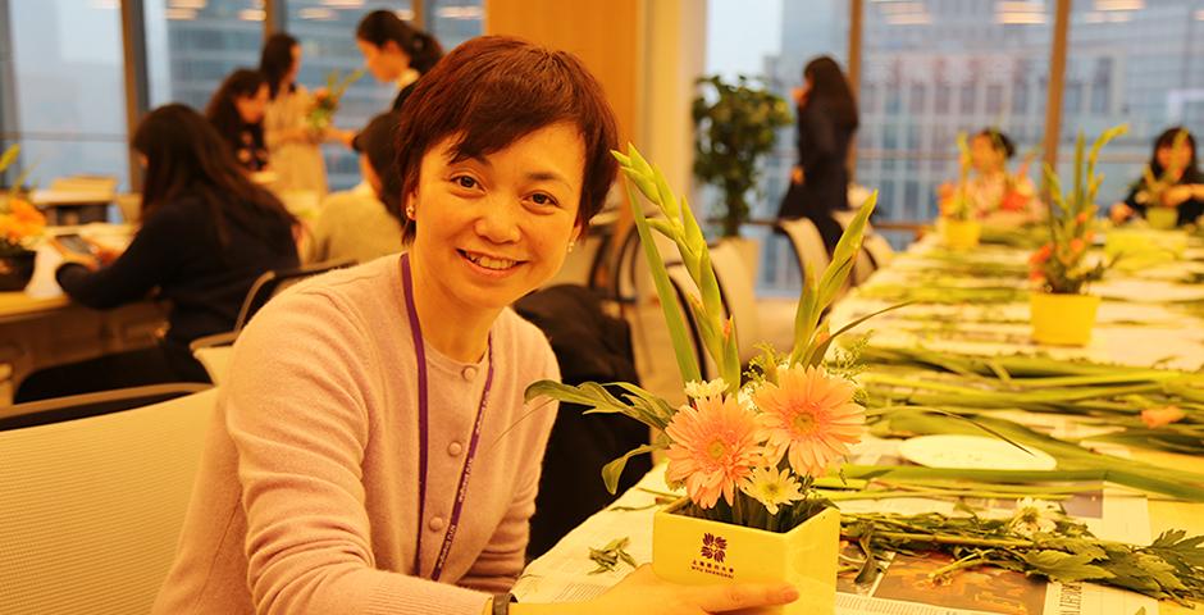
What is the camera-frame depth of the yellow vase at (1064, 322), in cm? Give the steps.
Edges: (1030, 318), (1096, 318)
True size across the line of sight ≈ 15.1 cm
Size in the image = 1096 - 1030 = 66 px
Focal length ≈ 1120 px
Distance = focal length · true size / size in the image = 1120 · 15.1 / 66 = 256.2 cm
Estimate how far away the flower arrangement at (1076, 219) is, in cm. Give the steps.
Edges: (1083, 132), (1068, 294)
True size across the line of sight ≈ 36.9 cm
Size in the image = √((1083 - 1068)² + (294 - 132)²) = 163 px
Distance = focal length · true size / size in the image = 1120 · 36.9 / 163 = 253.5 cm
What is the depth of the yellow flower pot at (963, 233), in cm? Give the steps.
Edges: (940, 233), (980, 233)
True size across the line of sight ≈ 17.1 cm
Size in the image = 980 - 940 = 40 px
Distance = focal length · true size / size in the image = 1120 · 17.1 / 40 = 478.8 cm
